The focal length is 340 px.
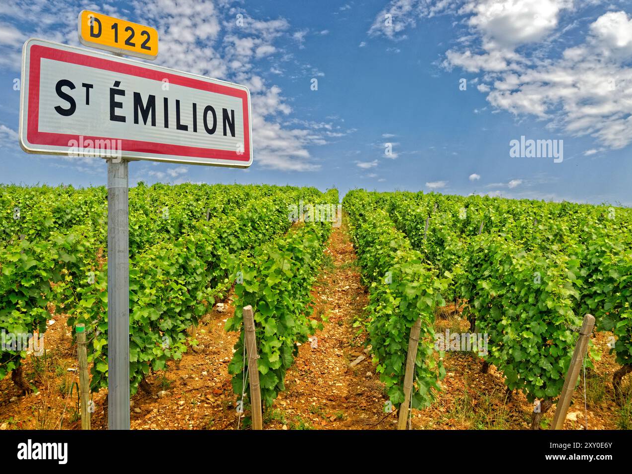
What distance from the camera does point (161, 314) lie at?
5334 mm

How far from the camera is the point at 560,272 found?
501 centimetres

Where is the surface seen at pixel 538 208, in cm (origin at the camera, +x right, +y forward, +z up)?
(1146, 1758, 147)

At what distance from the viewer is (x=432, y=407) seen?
500cm

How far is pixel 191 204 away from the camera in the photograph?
14199 mm

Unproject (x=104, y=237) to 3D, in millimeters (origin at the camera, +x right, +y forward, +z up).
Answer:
(-4376, 7018, -6)

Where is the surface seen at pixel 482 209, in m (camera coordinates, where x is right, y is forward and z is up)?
(7.87, 16.17, 1.28)

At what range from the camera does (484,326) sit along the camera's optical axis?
6.14 meters

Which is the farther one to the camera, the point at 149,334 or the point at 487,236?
the point at 487,236

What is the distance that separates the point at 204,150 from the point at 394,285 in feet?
11.6

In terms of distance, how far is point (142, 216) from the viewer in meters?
9.04

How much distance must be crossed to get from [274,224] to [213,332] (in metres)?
5.55

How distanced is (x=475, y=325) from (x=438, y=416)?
224 centimetres

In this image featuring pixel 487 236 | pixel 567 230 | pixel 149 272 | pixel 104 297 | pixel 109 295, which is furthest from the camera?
pixel 567 230

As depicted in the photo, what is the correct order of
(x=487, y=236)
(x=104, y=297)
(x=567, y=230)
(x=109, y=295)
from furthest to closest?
(x=567, y=230)
(x=487, y=236)
(x=104, y=297)
(x=109, y=295)

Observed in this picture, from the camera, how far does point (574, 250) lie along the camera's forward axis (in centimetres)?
656

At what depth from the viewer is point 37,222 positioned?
29.2ft

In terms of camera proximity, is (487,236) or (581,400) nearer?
(581,400)

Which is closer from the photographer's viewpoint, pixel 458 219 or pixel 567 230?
pixel 567 230

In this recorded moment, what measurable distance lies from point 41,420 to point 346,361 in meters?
4.56

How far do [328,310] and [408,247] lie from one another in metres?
2.81

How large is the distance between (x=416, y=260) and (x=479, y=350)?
2054mm
